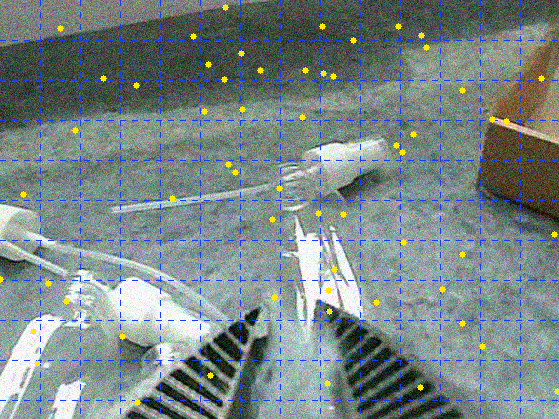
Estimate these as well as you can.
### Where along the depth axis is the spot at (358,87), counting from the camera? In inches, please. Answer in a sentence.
The depth is 14.8 in.

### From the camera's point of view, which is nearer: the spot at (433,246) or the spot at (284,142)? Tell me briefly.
the spot at (433,246)

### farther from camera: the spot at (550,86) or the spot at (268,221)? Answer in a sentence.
The farther one is the spot at (550,86).

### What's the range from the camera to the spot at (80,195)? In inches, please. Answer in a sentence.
It's roughly 12.1 in from the lens.

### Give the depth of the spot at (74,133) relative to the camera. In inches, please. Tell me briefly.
Depth: 13.6 in.

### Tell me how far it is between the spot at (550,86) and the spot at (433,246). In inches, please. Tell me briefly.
Just about 5.7 in.

